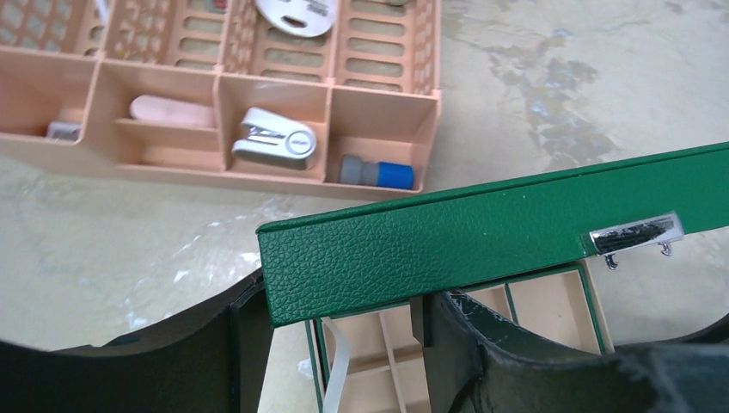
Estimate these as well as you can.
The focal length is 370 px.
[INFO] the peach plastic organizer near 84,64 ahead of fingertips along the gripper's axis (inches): 6.7
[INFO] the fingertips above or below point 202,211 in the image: below
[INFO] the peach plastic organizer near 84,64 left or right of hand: left
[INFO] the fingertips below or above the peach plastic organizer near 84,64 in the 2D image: below
